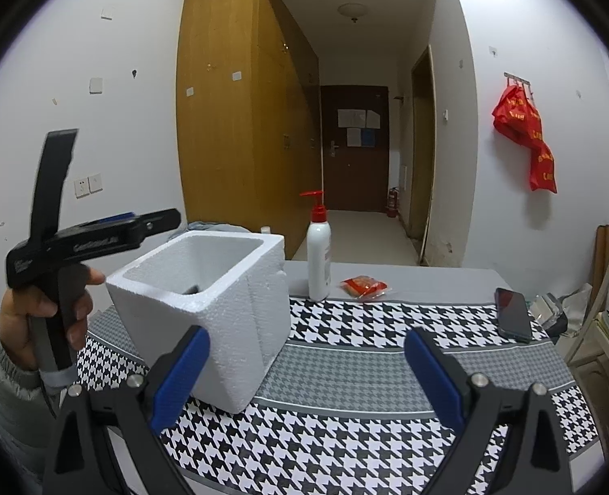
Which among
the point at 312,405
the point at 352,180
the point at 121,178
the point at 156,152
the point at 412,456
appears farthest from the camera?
the point at 352,180

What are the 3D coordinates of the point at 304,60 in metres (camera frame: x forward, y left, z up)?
(2.333, 0.000, 2.234)

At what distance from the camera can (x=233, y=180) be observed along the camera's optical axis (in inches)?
58.27

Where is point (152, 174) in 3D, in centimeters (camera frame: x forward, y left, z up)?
(127.0, 93.2, 45.6)

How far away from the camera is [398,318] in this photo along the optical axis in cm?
39.5

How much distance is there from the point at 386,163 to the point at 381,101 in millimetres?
1000

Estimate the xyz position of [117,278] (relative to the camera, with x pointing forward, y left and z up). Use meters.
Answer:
(0.227, 0.218, -0.033)

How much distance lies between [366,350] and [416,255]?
2.31 meters

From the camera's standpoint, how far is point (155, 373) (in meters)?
0.07

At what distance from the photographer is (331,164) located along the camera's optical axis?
3740 millimetres

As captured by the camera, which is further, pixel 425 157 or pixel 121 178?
pixel 425 157

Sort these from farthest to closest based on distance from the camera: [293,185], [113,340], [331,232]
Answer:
[331,232]
[293,185]
[113,340]

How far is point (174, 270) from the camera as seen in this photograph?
1.077 feet

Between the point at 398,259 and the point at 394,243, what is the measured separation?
1.368 feet

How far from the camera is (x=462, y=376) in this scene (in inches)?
2.58

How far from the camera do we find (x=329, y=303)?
0.45 m

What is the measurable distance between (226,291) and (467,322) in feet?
1.32

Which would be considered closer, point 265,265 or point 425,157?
point 265,265

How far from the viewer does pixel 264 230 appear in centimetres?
164.6

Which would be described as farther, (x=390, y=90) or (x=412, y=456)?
(x=390, y=90)

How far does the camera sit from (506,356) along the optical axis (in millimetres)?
267

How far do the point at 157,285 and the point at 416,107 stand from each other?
2860 mm

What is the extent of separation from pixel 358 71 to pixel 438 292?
387.4cm
